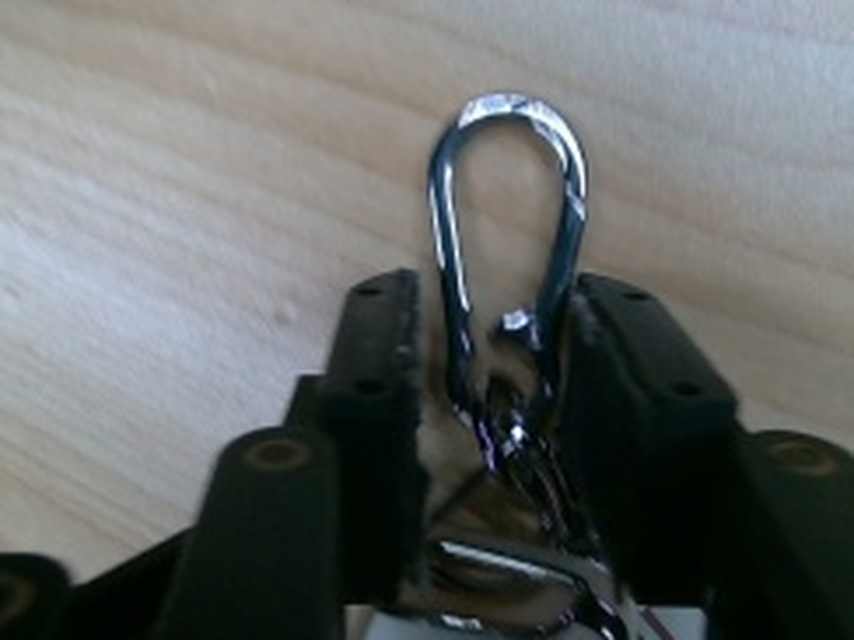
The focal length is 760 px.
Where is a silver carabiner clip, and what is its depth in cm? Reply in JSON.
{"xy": [530, 326], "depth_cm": 9.6}
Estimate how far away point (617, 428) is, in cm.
7.6
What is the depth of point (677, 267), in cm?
10.8
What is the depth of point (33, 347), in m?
0.116
